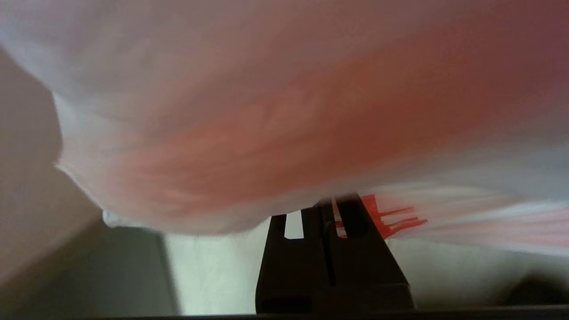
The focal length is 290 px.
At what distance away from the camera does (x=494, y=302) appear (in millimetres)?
377

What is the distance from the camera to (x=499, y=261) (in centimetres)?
35.6

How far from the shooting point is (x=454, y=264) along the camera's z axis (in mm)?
367

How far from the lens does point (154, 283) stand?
0.476m

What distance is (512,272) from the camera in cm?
35.8

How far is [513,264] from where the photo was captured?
0.352 metres

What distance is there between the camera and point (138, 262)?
467 millimetres
